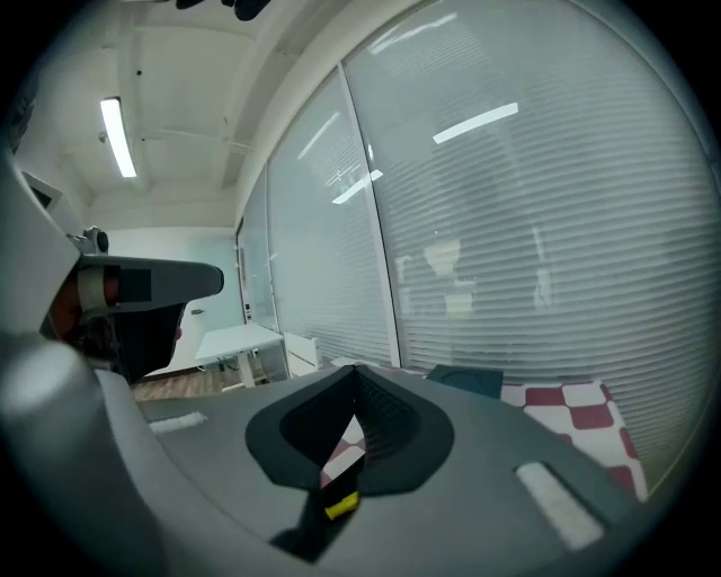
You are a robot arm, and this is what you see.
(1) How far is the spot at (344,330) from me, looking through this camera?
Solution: about 68.7 centimeters
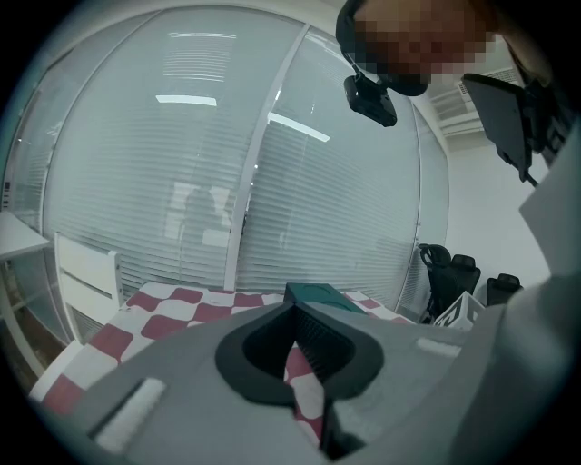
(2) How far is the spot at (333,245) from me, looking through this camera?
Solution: about 51.1 centimeters
